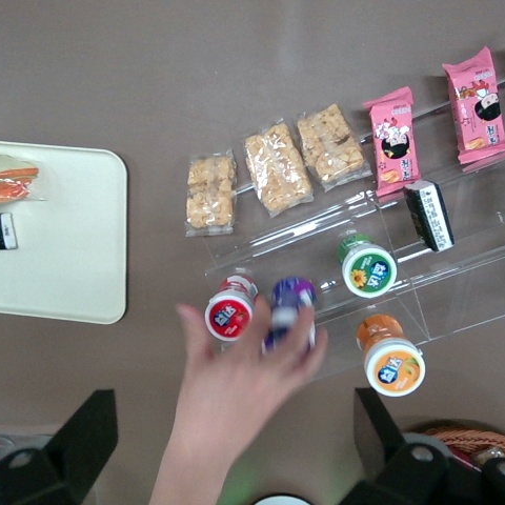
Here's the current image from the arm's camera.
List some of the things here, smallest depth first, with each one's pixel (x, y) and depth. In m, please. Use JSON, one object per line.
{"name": "orange bottle", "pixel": [394, 366], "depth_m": 0.376}
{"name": "pink snack package", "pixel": [390, 114], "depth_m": 0.484}

